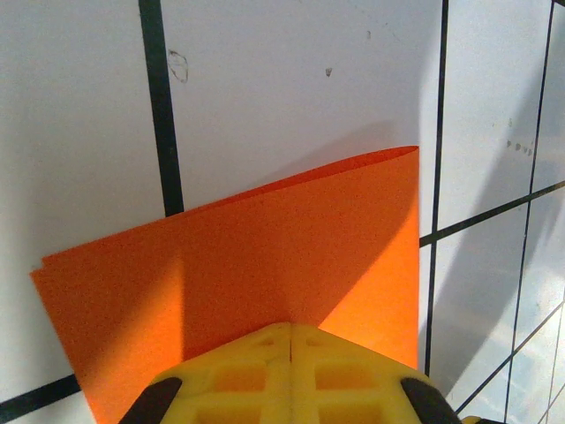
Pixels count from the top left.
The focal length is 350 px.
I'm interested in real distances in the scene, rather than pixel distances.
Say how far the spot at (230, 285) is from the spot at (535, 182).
20 centimetres
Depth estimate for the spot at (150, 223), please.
7 centimetres
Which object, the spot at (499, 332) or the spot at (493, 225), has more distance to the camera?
the spot at (499, 332)
